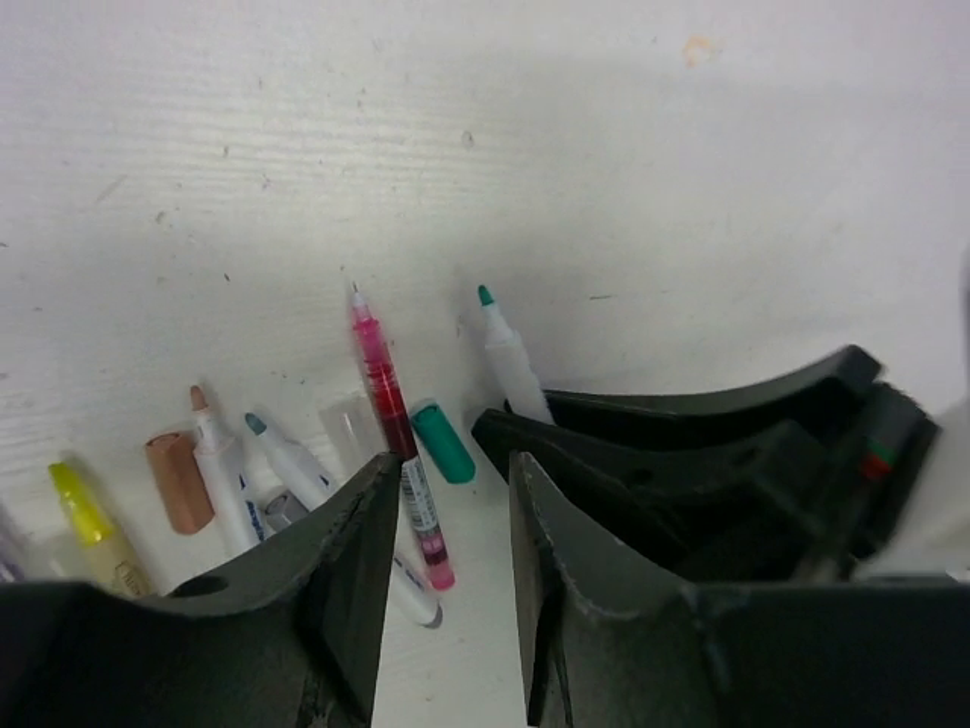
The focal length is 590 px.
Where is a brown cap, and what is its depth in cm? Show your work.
Location: (179, 483)
Edges: (165, 433), (197, 531)
Apparent size = sqrt((197 - 165)**2 + (531 - 433)**2) = 103 px
Actual size ~ 3.3 cm
Distance = focal length * actual size / apparent size = 590 * 3.3 / 103 = 18.9 cm
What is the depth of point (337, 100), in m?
0.184
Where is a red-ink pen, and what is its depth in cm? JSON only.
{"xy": [391, 411], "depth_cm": 20.7}
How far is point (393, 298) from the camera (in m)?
0.205
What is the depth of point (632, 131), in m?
0.233
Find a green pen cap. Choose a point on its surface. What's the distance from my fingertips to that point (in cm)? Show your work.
Where the fingertips would meet: pixel (461, 466), depth ~ 14.8 cm
Green pen cap: pixel (441, 440), depth ~ 21.7 cm
Forward = object depth - fingertip depth = 21.7 - 14.8 = 6.9 cm
Right of the fingertips ~ -1.1 cm
Down from the fingertips ~ 0.2 cm
Distance = sqrt(forward**2 + right**2 + down**2) = sqrt(6.9**2 + (-1.1)**2 + 0.2**2) = 7.0 cm
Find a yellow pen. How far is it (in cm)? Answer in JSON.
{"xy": [84, 517], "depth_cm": 17.2}
